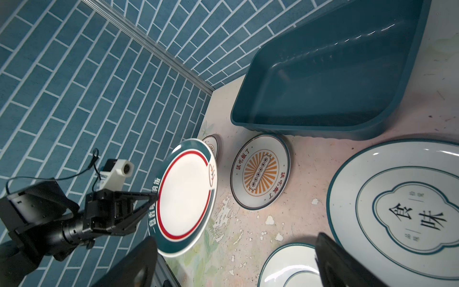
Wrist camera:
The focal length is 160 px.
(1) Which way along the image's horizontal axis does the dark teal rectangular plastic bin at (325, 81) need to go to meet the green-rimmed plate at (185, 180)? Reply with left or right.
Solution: left
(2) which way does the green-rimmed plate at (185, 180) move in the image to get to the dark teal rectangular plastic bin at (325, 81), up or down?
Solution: up
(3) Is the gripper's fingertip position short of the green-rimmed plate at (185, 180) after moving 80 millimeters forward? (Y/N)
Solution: Y
